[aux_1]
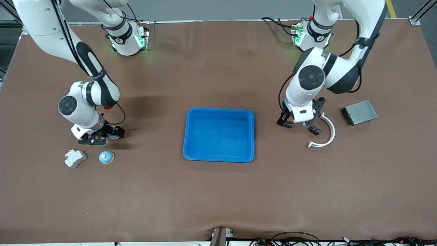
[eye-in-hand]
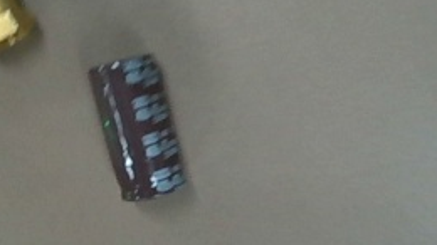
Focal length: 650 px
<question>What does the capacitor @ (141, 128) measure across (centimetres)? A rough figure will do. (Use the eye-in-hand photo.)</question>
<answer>3</answer>
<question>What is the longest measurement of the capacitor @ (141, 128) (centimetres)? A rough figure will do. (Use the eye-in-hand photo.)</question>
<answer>6</answer>
